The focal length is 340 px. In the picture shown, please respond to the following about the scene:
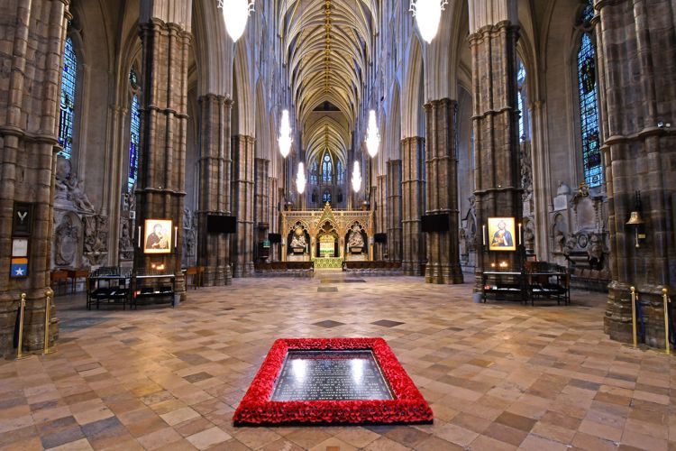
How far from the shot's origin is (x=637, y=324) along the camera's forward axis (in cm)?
632

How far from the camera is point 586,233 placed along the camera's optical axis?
1755 cm

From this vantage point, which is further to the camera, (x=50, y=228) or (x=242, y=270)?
(x=242, y=270)

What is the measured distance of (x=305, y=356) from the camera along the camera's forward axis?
16.8 ft

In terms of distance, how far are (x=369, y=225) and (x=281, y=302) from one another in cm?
2588

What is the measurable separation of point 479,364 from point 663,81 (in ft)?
21.3

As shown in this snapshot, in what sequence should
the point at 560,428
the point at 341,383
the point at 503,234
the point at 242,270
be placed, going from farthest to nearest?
the point at 242,270
the point at 503,234
the point at 341,383
the point at 560,428

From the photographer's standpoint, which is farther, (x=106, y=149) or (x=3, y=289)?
(x=106, y=149)

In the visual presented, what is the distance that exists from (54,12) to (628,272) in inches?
476

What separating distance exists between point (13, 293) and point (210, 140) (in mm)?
13023

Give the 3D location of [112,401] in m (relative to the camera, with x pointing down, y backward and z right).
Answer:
(1.98, -3.86, -2.53)

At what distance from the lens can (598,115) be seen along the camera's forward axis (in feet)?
61.0

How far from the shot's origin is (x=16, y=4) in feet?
20.2

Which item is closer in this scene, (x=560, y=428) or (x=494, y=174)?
(x=560, y=428)

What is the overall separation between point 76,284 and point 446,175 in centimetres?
1824

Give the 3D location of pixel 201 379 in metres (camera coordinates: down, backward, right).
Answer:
(2.01, -4.51, -1.79)

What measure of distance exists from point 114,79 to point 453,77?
19.4 m

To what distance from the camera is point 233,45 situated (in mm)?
18875

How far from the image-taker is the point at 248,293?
45.1 feet

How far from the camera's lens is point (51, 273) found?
1254cm

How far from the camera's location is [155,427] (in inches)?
130

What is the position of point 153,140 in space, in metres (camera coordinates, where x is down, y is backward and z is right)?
(-2.94, -11.89, -6.37)

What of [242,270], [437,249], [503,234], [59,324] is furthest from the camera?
[242,270]
